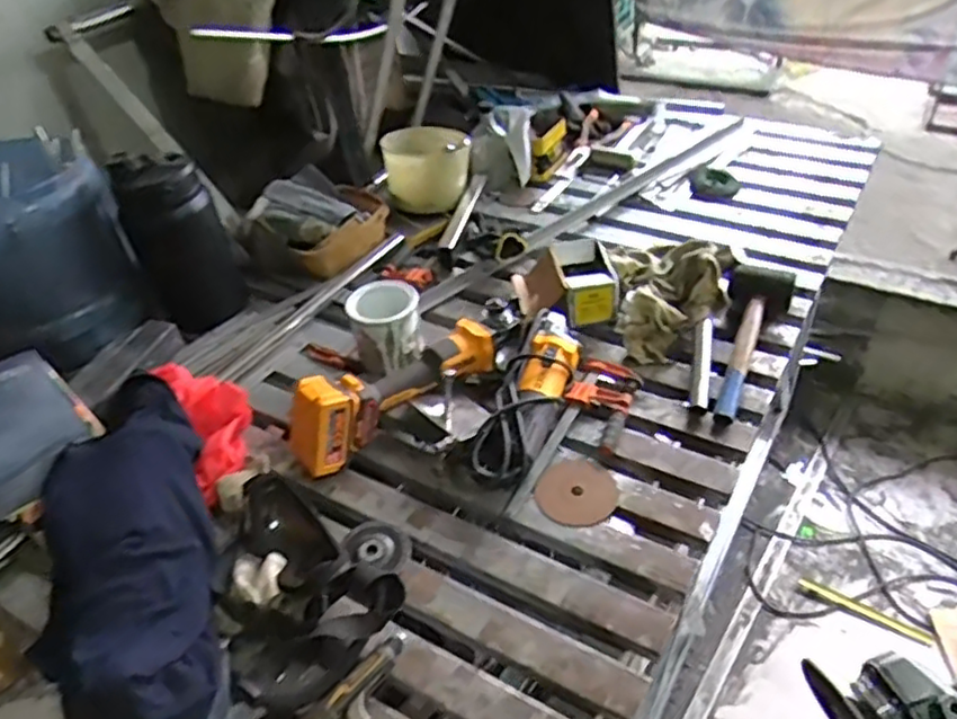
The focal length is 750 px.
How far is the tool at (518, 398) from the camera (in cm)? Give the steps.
Opposite edges: (564, 316), (486, 485)
True span across the view ≈ 25.0 cm
Span in the image = sqrt((564 - 486)^2 + (485 - 316)^2) = 186 px
Depth = focal length * true span / span in the image = 750 * 25.0 / 186 = 100.8 cm
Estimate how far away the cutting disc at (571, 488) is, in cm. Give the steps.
Opposite edges: (533, 492), (619, 492)
True span across the view ≈ 10.6 cm
Span in the image = 619 - 533 = 86 px
Depth = focal length * true span / span in the image = 750 * 10.6 / 86 = 92.4 cm
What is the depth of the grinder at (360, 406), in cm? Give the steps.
Opposite edges: (292, 453), (486, 326)
True span across the view ≈ 31.4 cm
Span in the image = sqrt((486 - 292)^2 + (453 - 326)^2) = 232 px
Depth = focal length * true span / span in the image = 750 * 31.4 / 232 = 101.5 cm
